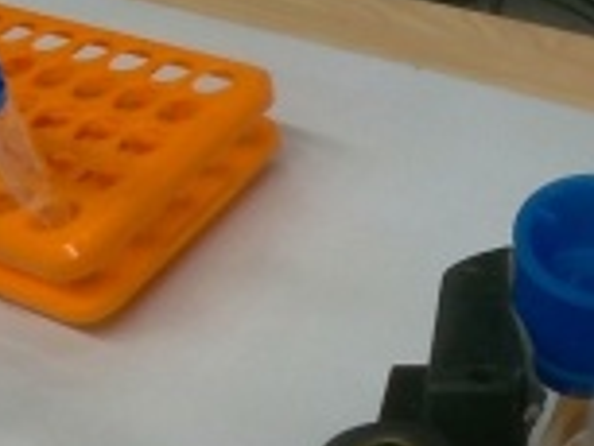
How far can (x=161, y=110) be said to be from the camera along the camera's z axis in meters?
0.359

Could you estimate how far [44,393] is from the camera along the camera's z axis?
321 millimetres

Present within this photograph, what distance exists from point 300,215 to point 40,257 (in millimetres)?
107

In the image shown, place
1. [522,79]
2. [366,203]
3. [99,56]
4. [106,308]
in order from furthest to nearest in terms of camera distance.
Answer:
[522,79] → [99,56] → [366,203] → [106,308]

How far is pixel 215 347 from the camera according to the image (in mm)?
321

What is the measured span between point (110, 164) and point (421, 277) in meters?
0.122

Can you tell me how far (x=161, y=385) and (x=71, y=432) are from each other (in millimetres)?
32

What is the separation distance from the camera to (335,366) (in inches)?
11.90

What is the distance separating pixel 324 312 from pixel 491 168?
105 mm

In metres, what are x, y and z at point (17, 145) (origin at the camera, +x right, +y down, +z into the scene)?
(-0.084, -0.023, 0.290)

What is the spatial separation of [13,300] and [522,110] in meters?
0.232

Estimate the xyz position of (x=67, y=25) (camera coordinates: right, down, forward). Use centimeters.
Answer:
(-10.0, -8.9, 42.3)

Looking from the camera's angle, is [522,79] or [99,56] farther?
[522,79]

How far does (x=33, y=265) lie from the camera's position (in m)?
0.310

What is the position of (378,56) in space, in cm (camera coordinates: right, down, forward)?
(4.8, -9.5, 49.2)

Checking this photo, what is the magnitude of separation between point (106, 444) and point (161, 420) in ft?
0.060

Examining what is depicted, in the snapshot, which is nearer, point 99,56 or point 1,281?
point 1,281

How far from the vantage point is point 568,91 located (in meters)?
0.438

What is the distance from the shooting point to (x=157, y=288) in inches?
13.81

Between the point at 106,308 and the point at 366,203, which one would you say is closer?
the point at 106,308

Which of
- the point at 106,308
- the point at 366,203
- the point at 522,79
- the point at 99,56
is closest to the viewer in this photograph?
the point at 106,308

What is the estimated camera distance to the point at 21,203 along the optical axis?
307 millimetres

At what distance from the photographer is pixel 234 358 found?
1.033ft
